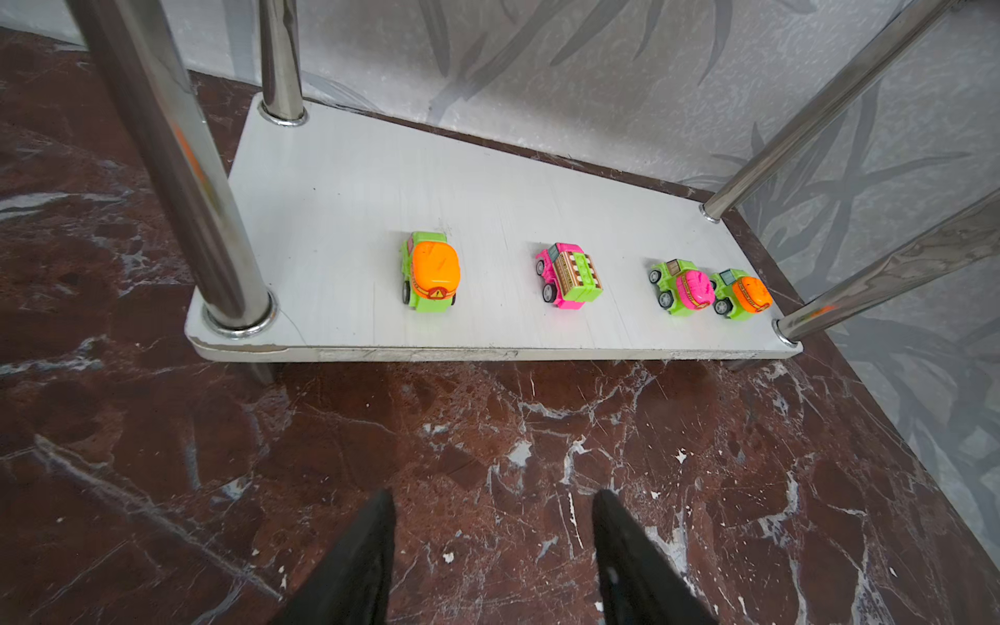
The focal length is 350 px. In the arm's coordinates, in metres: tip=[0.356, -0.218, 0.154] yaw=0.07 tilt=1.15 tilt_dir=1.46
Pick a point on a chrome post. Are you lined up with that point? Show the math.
Chrome post: at (123, 27)
Spot straight below the gripper: (400, 559)
Error right in the image ≈ -0.104 m
Error up in the image ≈ 0.073 m
Image right, in the arm's axes = (cos(yaw), sin(yaw)) = (cos(0.07), sin(0.07)) = (0.998, 0.070)
Image up, in the arm's axes = (-sin(yaw), cos(yaw)) = (-0.070, 0.998)
Move = error right × image right + error up × image up = -0.104 × (0.998, 0.070) + 0.073 × (-0.070, 0.998) = (-0.109, 0.066) m
New position = tip + move = (0.356, -0.218) + (-0.109, 0.066) = (0.247, -0.152) m
Length of the move = √((-0.109)² + 0.066²) = 0.127 m
Lined up (within 0.02 m)? 0.127 ≥ 0.02, so no
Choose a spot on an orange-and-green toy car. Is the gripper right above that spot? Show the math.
Orange-and-green toy car: at (745, 298)
Spot straight below the gripper: (400, 559)
Error right in the image ≈ 0.255 m
Error up in the image ≈ 0.179 m
Image right, in the arm's axes = (cos(yaw), sin(yaw)) = (cos(0.07), sin(0.07)) = (0.998, 0.070)
Image up, in the arm's axes = (-sin(yaw), cos(yaw)) = (-0.070, 0.998)
Move = error right × image right + error up × image up = 0.255 × (0.998, 0.070) + 0.179 × (-0.070, 0.998) = (0.242, 0.196) m
New position = tip + move = (0.356, -0.218) + (0.242, 0.196) = (0.598, -0.022) m
Length of the move = √(0.242² + 0.196²) = 0.311 m
Lined up (within 0.02 m)? 0.311 ≥ 0.02, so no
